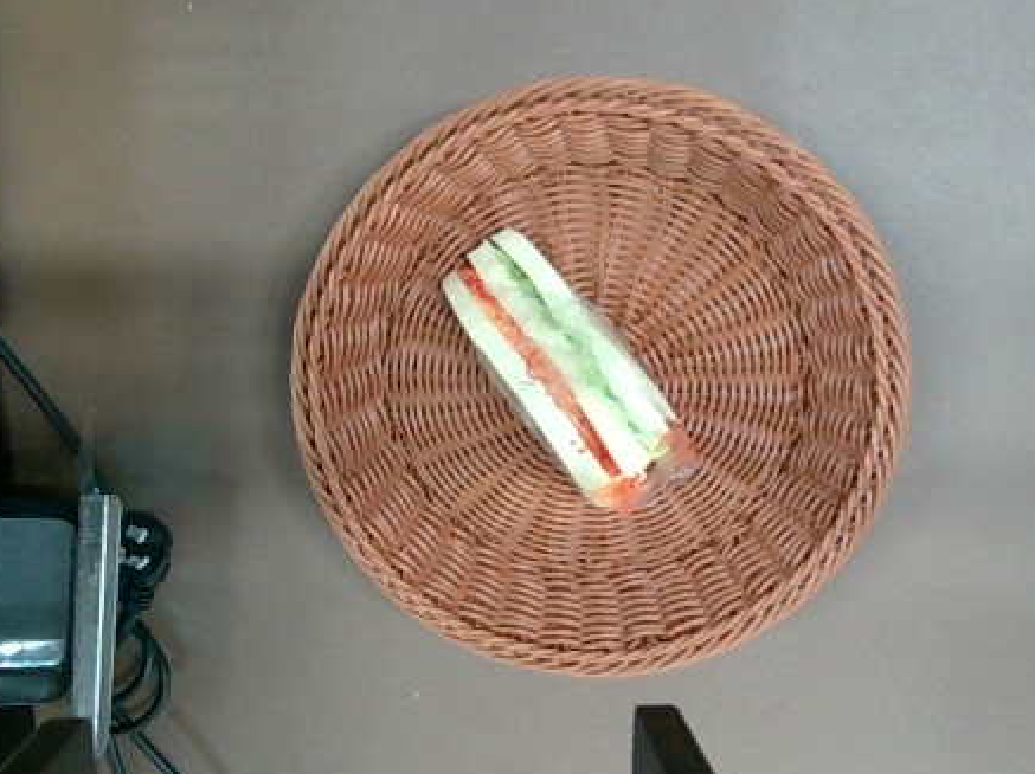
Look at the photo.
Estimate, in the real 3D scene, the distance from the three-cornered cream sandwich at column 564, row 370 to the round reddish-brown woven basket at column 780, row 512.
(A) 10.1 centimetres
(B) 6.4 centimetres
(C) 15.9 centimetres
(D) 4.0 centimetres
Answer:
(C) 15.9 centimetres
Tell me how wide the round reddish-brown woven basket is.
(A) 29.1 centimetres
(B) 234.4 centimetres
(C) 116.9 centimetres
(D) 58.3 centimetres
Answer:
(A) 29.1 centimetres
